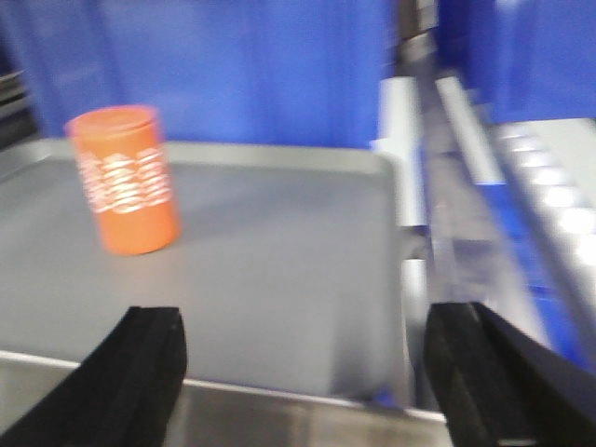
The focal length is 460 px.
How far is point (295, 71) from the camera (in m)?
0.385
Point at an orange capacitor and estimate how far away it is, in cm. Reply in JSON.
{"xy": [126, 180], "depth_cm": 26.6}
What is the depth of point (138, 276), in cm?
26.9
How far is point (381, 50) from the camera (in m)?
0.374
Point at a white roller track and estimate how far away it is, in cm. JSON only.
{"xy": [549, 206], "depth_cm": 34.2}
